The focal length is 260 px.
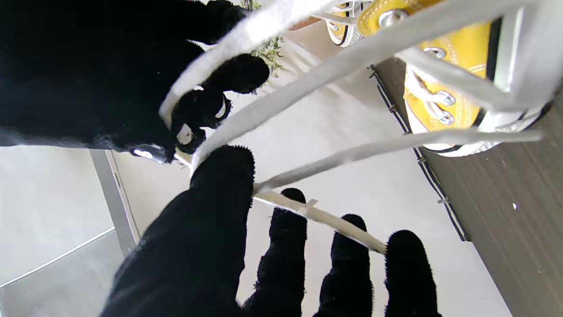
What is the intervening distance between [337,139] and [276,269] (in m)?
0.374

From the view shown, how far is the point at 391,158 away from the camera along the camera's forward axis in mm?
451

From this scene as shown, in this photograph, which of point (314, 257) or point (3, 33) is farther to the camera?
point (314, 257)

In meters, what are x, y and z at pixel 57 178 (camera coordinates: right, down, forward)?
(-0.500, 0.045, 0.555)

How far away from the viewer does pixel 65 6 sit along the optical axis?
4.00 inches

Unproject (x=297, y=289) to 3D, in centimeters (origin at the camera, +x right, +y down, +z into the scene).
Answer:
(0.7, 5.7, 11.2)

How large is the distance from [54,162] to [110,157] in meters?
0.159

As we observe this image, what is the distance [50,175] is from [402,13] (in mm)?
729

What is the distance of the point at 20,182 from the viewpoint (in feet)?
1.883

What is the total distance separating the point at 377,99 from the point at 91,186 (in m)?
0.601

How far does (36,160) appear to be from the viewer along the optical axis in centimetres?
56.8

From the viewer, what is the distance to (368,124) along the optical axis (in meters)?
0.463

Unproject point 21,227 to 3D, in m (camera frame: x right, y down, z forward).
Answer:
(-0.604, 0.159, 0.565)

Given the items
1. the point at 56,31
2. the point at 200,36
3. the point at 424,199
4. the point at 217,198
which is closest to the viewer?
the point at 217,198

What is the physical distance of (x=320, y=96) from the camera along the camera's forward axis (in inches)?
18.92

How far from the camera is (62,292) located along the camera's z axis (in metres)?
0.535

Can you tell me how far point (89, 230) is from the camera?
0.534 metres

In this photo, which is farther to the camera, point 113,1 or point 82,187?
point 82,187

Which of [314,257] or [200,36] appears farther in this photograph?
[314,257]

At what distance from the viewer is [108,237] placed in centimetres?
52.5

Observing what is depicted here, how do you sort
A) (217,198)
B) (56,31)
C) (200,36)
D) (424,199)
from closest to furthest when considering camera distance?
1. (217,198)
2. (56,31)
3. (200,36)
4. (424,199)

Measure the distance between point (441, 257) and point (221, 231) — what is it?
463 mm

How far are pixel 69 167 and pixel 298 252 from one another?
2.101 feet
